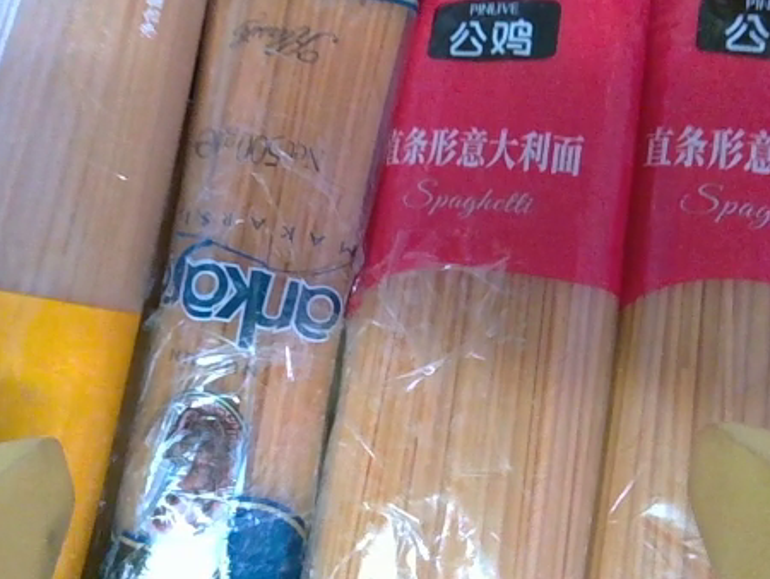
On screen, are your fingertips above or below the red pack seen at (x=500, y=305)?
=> below
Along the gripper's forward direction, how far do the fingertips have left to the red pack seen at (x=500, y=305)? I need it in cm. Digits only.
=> 8.3
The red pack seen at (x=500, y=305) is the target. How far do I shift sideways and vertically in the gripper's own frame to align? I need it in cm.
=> right 3.4 and down 2.9
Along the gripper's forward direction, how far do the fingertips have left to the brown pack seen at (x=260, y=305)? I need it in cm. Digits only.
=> 9.5
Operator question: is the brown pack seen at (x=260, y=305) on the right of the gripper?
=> no
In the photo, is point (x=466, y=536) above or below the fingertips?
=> below
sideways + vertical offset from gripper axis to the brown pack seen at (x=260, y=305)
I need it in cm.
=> left 3.3 and down 3.7
